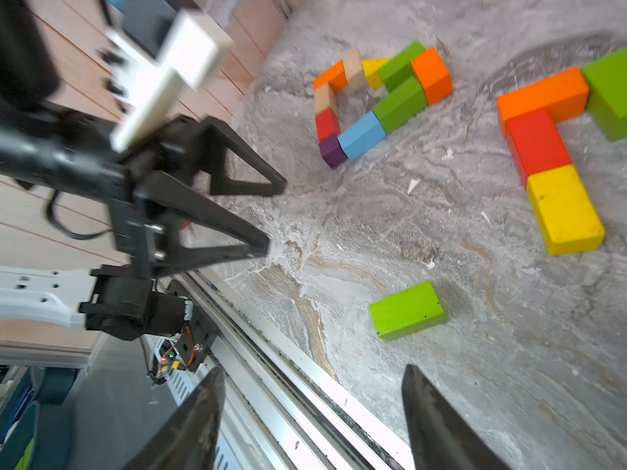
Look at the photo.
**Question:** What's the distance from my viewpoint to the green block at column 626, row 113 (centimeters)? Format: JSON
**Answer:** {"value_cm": 19.8}

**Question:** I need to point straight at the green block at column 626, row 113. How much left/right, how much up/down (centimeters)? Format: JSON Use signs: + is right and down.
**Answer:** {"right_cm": 23.4, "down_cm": -7.4}

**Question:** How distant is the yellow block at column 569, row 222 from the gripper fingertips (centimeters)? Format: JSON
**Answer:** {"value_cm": 21.9}

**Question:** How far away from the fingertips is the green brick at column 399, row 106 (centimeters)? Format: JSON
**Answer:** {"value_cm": 32.9}

